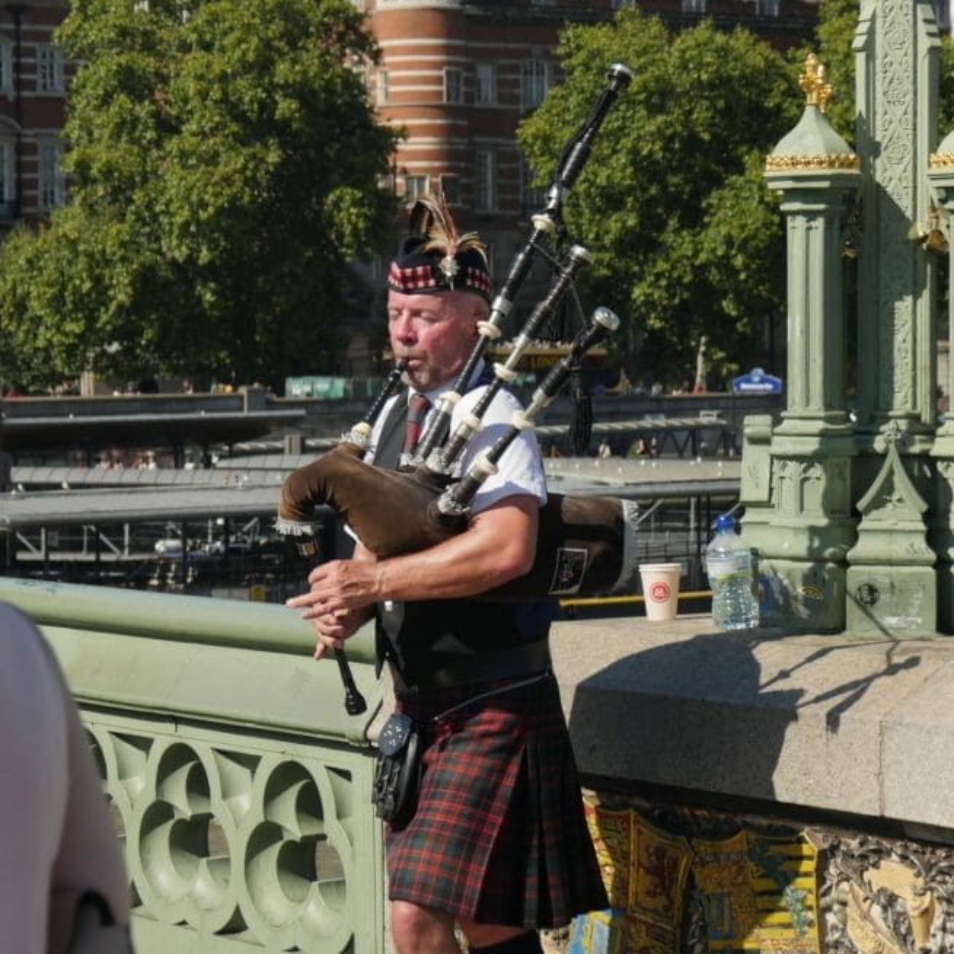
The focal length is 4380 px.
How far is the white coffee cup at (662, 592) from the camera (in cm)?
1002.9
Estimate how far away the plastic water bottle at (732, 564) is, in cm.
1301.3
